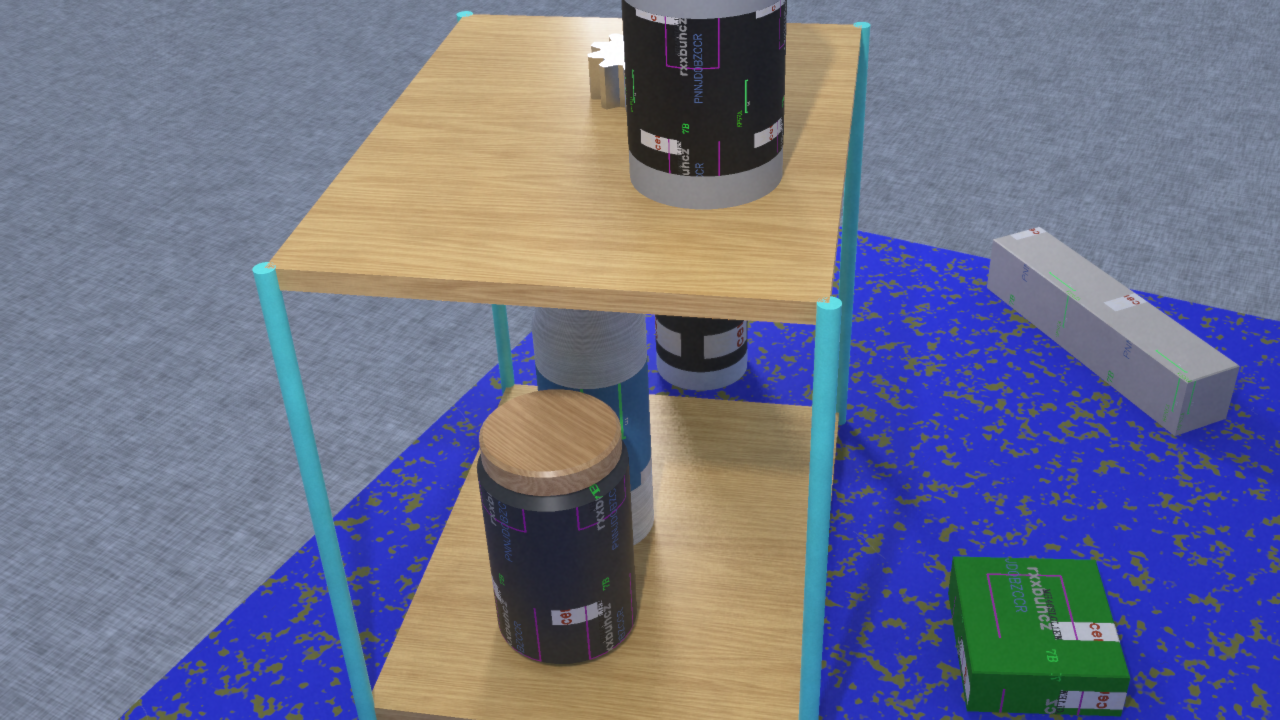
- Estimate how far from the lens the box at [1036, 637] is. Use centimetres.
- In this image, the depth of the box at [1036, 637] is roughly 66.4cm.
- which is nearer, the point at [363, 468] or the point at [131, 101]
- Comparing how far the point at [363, 468] and the point at [131, 101] are from the camera, the nearer is the point at [363, 468].
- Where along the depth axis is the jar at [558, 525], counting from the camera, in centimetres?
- Along the camera's viewing axis, the jar at [558, 525] is 62.6cm out.
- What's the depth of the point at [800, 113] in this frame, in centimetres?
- The range from the camera to the point at [800, 113] is 62.2cm.
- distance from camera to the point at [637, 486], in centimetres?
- From the viewpoint of this photo, the point at [637, 486] is 73.8cm away.
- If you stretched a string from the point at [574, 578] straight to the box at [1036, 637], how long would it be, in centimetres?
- The vector from the point at [574, 578] to the box at [1036, 637] has a length of 23.2cm.
